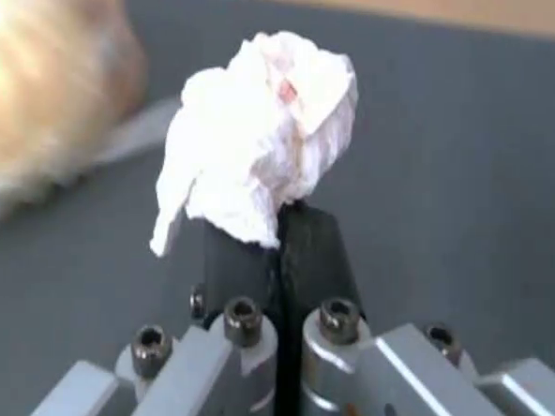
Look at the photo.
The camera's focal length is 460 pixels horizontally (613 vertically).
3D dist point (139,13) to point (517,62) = 20 centimetres
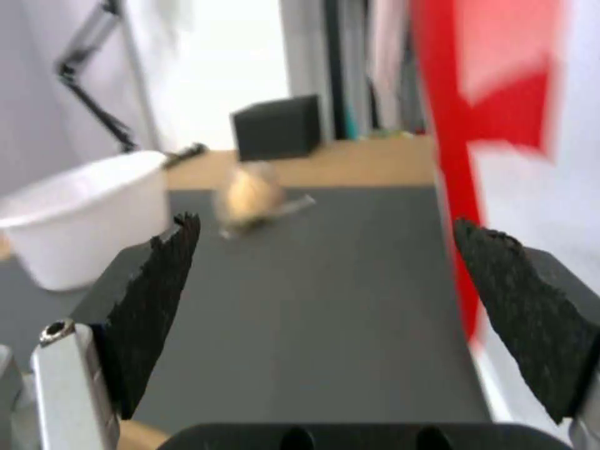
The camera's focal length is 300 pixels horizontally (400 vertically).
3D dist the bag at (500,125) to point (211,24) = 87 centimetres
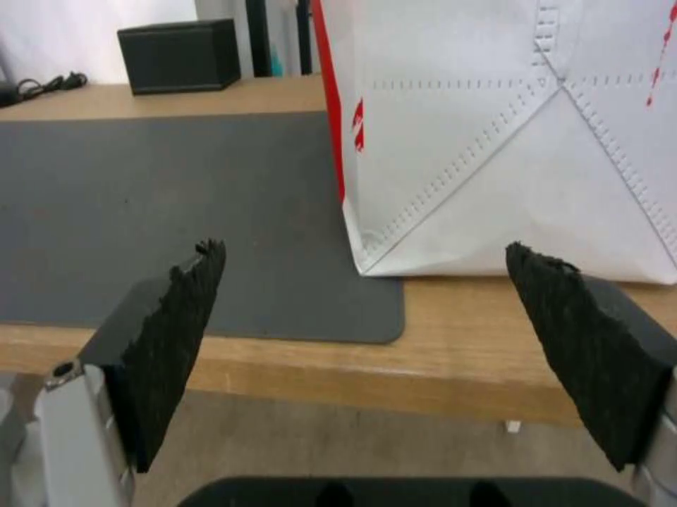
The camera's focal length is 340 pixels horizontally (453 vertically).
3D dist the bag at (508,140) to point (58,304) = 34 centimetres
